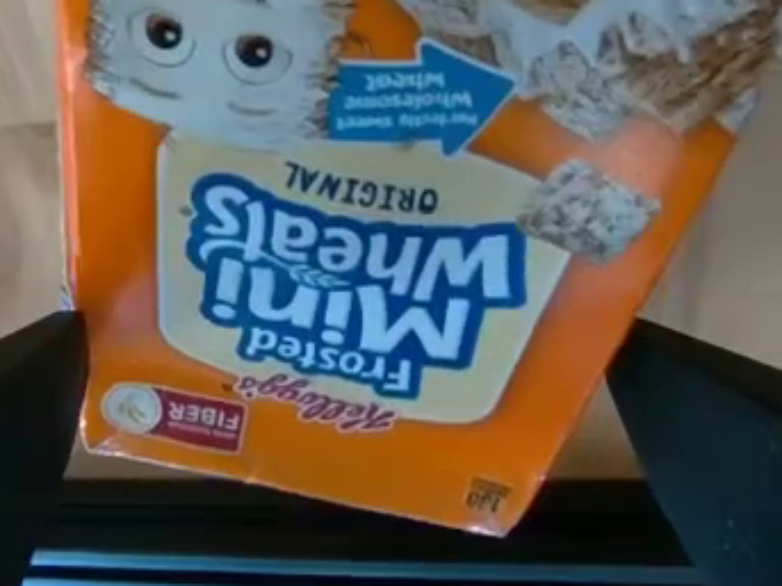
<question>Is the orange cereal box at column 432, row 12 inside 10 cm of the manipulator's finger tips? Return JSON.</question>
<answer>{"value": true}</answer>
